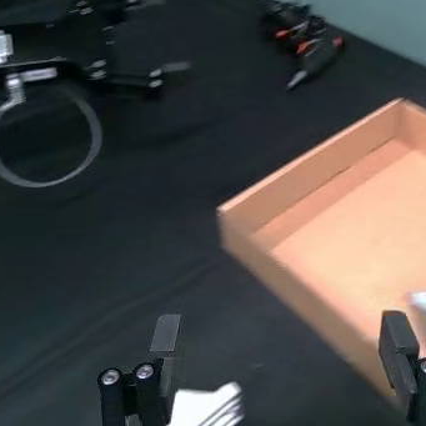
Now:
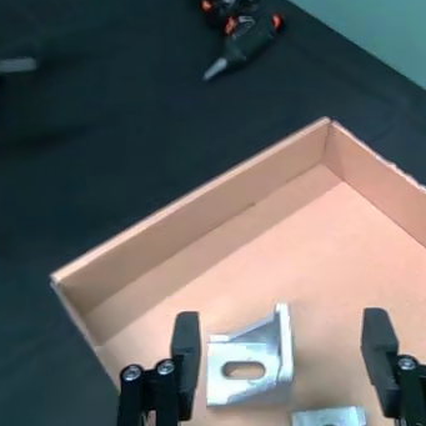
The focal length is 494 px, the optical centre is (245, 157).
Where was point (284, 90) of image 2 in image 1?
[352, 92]
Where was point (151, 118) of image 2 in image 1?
[253, 117]
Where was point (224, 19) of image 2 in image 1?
[295, 43]
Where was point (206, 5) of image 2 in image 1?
[280, 34]
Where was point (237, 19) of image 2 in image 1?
[308, 41]
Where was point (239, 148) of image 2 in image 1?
[326, 133]
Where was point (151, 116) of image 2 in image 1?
[253, 116]
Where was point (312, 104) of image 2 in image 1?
[377, 99]
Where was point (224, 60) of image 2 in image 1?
[303, 72]
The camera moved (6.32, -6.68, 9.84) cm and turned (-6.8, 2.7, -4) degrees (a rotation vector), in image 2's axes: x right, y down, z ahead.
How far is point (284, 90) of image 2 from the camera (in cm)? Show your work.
Match in image 1: (352, 92)
Lens distortion: small
With the camera's turn undone = (352, 92) rotated by (6.8, -2.7, 4) degrees = (336, 39)
Shift in x = 336 - 284 = 52 px
Pixels from centre = 336 - 245 = 91 px
Depth = (focal length * move right - pixels from centre * move ahead) / shift = (494 * 6.32 - 91 * 9.84) / 52 = (3122.08 - 895.44) / 52 = 2226.64 / 52 = 42.8 cm
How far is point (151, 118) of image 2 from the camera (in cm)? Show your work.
Match in image 1: (253, 117)
Lens distortion: small
With the camera's turn undone = (253, 117) rotated by (6.8, -2.7, 4) degrees = (235, 57)
Shift in x = 235 - 151 = 84 px
Pixels from centre = 235 - 245 = -10 px
Depth = (focal length * move right - pixels from centre * move ahead) / shift = (494 * 6.32 - (-10) * 9.84) / 84 = (3122.08 - (-98.4)) / 84 = 3220.48 / 84 = 38.3 cm
